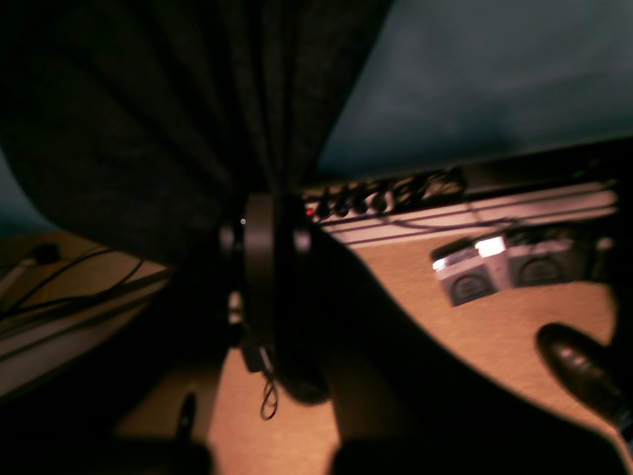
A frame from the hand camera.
1. Compare the spot at pixel (612, 105) with the spot at pixel (4, 374): which one is closer to the camera? Return JSON.
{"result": "spot at pixel (612, 105)"}
2. Compare the spot at pixel (550, 111) with the spot at pixel (527, 390): which one is closer to the camera? Return JSON.
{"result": "spot at pixel (550, 111)"}
3. Compare the spot at pixel (597, 41) with the spot at pixel (476, 188): which one is closer to the camera? Return JSON.
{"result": "spot at pixel (597, 41)"}
4. please estimate depth for the spot at pixel (437, 113)
Use millimeters. Return JSON.
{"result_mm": 116}
5. Please determine how far apart the spot at pixel (4, 374) and the spot at pixel (476, 188) are. Use millimeters. Return JSON.
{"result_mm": 808}
